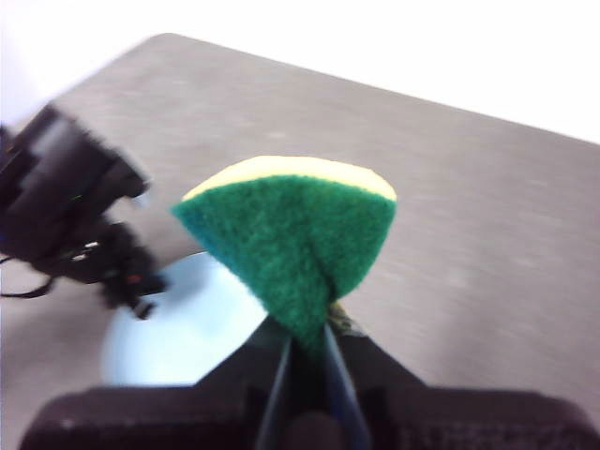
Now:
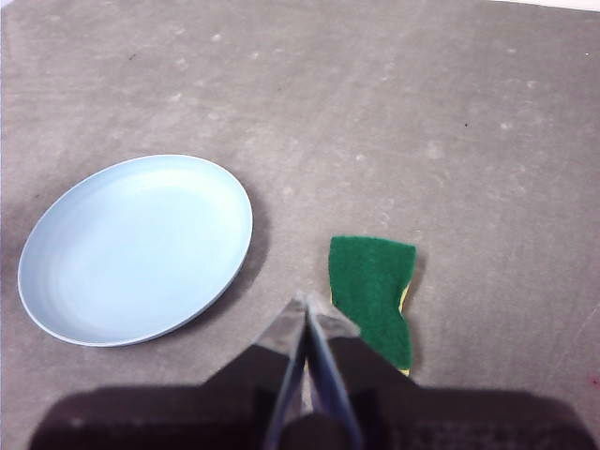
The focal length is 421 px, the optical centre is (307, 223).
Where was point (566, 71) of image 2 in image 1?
[583, 211]
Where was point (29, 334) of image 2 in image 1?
hidden
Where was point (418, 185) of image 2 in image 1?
[446, 312]
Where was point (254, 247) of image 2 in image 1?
hidden
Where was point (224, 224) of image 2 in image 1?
hidden
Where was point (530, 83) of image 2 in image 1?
[550, 220]
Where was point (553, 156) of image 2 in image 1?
[565, 298]
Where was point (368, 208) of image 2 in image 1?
[402, 330]
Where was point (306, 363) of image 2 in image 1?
on the gripper
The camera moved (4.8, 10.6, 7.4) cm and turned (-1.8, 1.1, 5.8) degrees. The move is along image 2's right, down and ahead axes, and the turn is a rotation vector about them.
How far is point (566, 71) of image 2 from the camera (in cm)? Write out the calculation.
Match in image 1: (583, 211)
Lens distortion: small
With the camera's turn undone = (583, 211) rotated by (1.8, -1.1, -5.8) degrees = (569, 171)
Parallax in y = 171 − 71 = 100 px
Pixels from centre = 171 − 223 = -52 px
Depth = (focal length × move down − pixels from centre × move ahead) / parallax = (421 × 10.6 − (-52) × 7.4) / 100 = (4462.6 − (-384.8)) / 100 = 4847.4 / 100 = 48.5 cm
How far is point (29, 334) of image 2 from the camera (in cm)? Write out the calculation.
Match in image 1: hidden, so can't triangulate
Depth ≈ 34.4 cm
